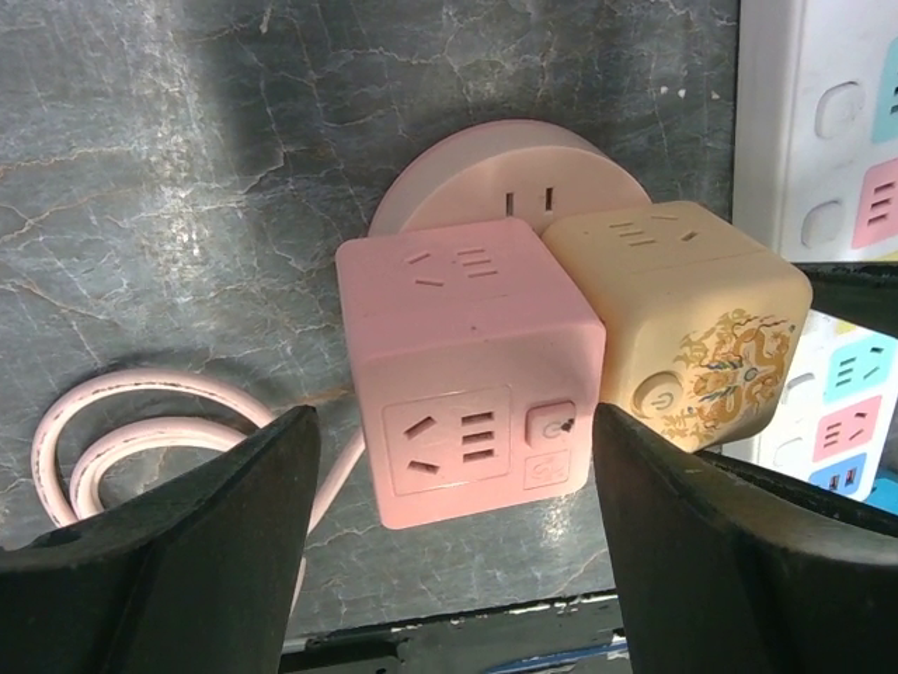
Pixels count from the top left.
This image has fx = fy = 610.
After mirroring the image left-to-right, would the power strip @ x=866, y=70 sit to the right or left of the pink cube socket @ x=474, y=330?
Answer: left
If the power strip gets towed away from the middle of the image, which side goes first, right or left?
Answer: right
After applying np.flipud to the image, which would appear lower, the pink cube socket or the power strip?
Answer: the power strip
